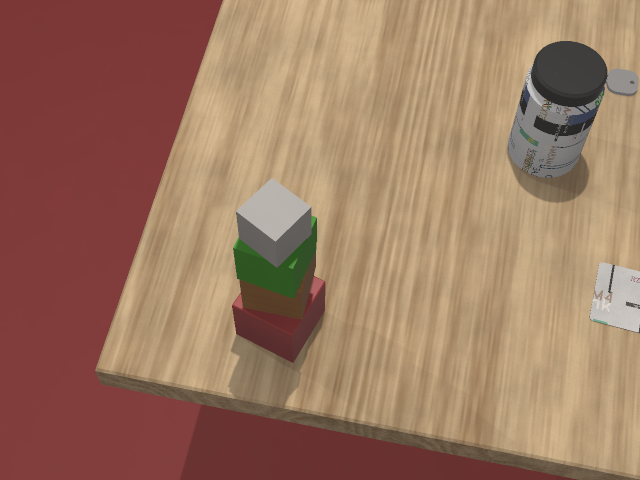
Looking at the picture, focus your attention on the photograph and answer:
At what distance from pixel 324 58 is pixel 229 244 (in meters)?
0.210

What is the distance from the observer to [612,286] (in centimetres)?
79.2

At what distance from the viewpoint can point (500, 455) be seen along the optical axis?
2.404ft

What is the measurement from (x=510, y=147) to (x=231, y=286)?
0.859 ft

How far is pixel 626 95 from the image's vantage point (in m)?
0.889

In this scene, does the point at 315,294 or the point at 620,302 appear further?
the point at 620,302

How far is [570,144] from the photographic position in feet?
2.623

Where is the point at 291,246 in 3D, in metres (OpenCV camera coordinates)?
(-0.018, 0.004, 0.642)

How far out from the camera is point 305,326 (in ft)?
2.432

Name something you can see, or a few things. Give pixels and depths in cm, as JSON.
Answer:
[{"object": "jar", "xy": [557, 108], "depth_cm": 76.4}]

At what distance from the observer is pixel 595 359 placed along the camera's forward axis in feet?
2.497

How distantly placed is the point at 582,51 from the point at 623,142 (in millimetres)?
127

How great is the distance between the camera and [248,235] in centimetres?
64.0

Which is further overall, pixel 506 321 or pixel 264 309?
pixel 506 321

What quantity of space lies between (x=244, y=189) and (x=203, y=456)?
729 millimetres

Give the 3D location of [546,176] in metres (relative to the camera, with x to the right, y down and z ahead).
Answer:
(0.188, -0.053, 0.836)

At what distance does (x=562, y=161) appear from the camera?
2.687 feet
